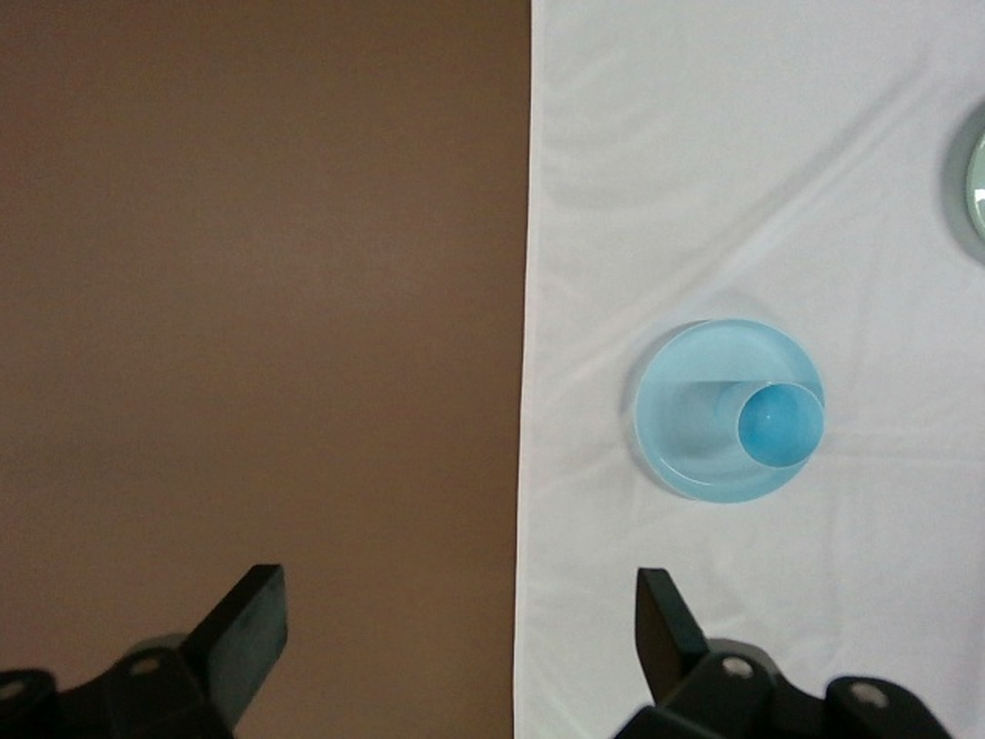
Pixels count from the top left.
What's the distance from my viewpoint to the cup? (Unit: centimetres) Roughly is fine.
The cup sits about 55 centimetres away.
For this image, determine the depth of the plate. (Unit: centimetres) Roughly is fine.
Depth: 60 centimetres.
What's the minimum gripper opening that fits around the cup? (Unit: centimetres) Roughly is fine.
Roughly 10 centimetres.
